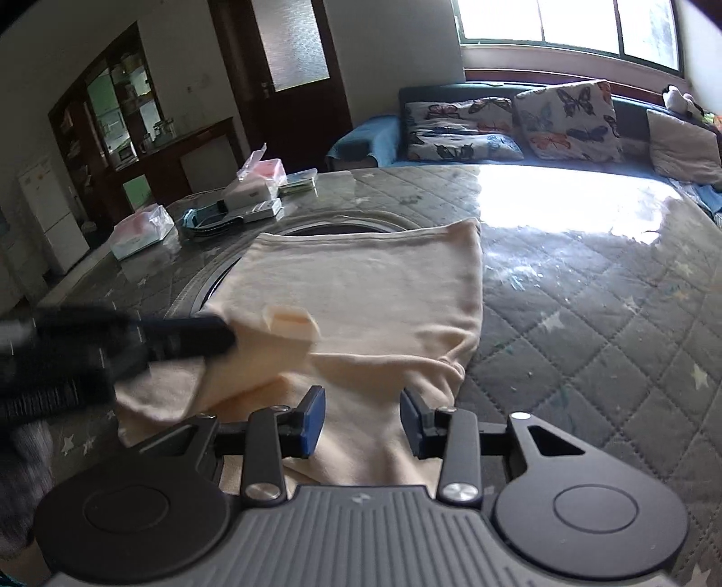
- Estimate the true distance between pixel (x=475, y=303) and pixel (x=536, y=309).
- 5.5 centimetres
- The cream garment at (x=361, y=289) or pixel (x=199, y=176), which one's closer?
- The cream garment at (x=361, y=289)
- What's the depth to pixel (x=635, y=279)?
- 24.7 centimetres
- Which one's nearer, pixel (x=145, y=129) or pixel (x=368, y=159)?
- Pixel (x=368, y=159)
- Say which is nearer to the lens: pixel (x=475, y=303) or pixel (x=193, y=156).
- Pixel (x=475, y=303)
